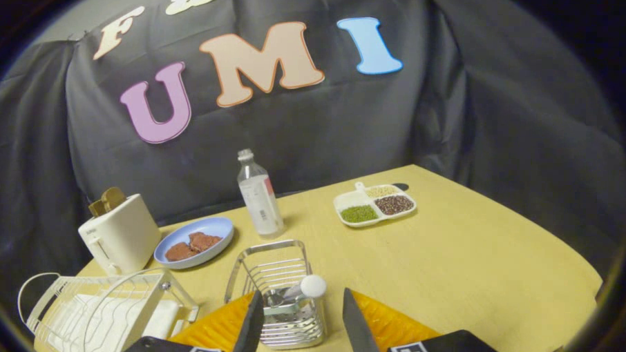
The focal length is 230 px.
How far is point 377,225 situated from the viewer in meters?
0.40

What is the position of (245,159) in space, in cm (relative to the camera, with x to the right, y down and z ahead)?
(-13.0, -4.0, 42.7)

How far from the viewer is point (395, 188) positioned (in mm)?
511

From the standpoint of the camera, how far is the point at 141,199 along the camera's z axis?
0.49 m

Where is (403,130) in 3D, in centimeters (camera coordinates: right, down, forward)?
(31.6, -19.3, 73.8)

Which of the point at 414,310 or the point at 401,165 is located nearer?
the point at 414,310

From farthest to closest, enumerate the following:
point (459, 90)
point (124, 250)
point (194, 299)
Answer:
point (459, 90)
point (124, 250)
point (194, 299)

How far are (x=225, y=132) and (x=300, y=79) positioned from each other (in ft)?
1.07

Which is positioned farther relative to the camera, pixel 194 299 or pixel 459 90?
pixel 459 90

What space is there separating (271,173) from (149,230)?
0.45 meters

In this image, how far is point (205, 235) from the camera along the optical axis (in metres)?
0.48

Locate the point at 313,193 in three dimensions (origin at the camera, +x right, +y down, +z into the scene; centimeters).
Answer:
(0.1, 5.6, 62.9)

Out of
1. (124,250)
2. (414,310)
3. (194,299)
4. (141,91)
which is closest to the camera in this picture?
(414,310)

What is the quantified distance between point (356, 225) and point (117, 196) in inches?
23.57

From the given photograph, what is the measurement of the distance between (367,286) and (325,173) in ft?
1.79

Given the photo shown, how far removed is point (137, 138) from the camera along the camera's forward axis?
26.58 inches

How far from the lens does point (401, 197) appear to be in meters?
0.46

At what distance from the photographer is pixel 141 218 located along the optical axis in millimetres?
466

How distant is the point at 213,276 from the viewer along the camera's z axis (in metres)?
0.34

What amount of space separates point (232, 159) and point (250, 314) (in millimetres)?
707

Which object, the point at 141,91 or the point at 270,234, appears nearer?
the point at 270,234

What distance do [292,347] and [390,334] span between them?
0.556 feet

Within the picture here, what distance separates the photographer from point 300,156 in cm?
76.2
